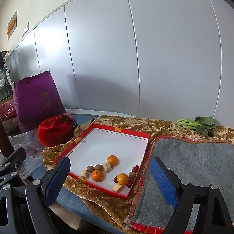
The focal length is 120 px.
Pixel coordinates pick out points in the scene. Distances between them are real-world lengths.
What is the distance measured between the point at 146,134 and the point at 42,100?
1.595 ft

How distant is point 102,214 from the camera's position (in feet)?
0.66

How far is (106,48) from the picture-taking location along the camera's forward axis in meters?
0.50

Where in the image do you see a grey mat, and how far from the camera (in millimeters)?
(198, 170), 285 millimeters

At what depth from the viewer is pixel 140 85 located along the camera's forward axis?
0.53m

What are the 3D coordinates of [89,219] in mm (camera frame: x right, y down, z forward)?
(-64, 249, 199)

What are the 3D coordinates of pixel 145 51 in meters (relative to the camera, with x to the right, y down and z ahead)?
(0.126, -0.281, 0.438)

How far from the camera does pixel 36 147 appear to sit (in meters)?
0.41

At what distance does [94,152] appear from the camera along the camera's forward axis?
15.81 inches

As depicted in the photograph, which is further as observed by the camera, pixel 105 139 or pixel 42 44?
pixel 42 44

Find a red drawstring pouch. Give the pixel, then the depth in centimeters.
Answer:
[56, 130], 42.1 centimeters

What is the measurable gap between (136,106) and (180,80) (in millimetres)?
257

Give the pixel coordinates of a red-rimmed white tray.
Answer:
[116, 135]

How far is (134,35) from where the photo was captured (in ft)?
1.37

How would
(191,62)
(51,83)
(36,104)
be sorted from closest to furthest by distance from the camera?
1. (191,62)
2. (36,104)
3. (51,83)

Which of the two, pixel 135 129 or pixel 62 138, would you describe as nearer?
pixel 62 138

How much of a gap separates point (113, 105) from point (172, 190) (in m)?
0.59

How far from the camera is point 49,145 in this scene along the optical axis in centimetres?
41.3

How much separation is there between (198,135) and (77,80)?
0.71 m

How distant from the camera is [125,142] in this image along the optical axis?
0.44 metres

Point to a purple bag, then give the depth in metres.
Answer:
(36,102), 0.447 metres
